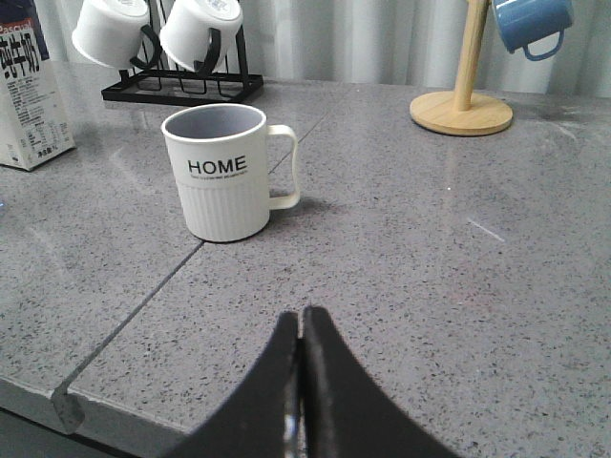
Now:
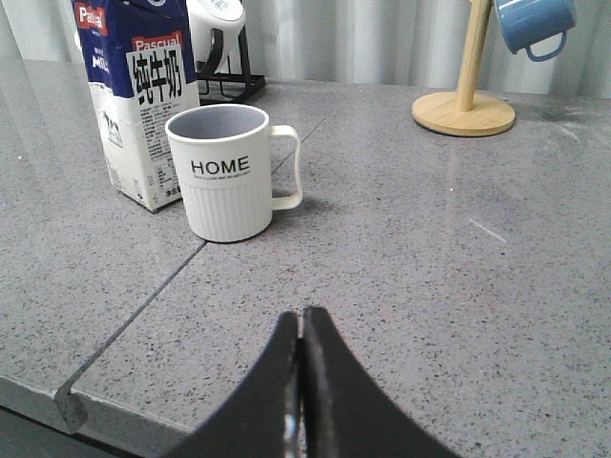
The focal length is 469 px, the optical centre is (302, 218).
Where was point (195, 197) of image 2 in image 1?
[192, 196]
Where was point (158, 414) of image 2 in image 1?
[155, 414]
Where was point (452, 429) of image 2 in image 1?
[449, 429]
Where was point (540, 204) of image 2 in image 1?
[538, 203]
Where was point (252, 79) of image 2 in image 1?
[250, 79]
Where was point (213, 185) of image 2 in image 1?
[210, 185]
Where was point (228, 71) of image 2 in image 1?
[226, 70]
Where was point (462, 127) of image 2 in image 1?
[460, 126]
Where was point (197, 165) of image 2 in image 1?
[194, 165]
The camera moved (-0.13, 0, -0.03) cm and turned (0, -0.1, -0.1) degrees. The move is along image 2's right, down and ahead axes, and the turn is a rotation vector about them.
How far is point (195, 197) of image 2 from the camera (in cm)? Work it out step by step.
In image 1: (192, 196)
Lens distortion: small
Without the rotation = (192, 196) rotated by (0, 0.1, 0.1) degrees = (193, 196)
Shift in x = 193 - 195 = -2 px, too small to triangulate
Depth ≈ 37.9 cm
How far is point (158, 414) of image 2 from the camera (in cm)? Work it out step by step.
In image 1: (155, 414)
Lens distortion: small
Without the rotation = (155, 414) rotated by (0, 0.1, 0.1) degrees = (156, 414)
Shift in x = 156 - 158 = -2 px, too small to triangulate
Depth ≈ 26.5 cm
